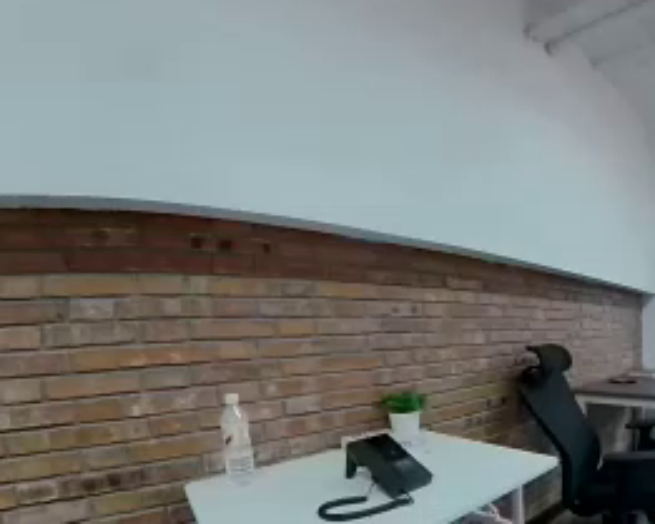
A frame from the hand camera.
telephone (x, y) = [387, 467]
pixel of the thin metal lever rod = not in frame
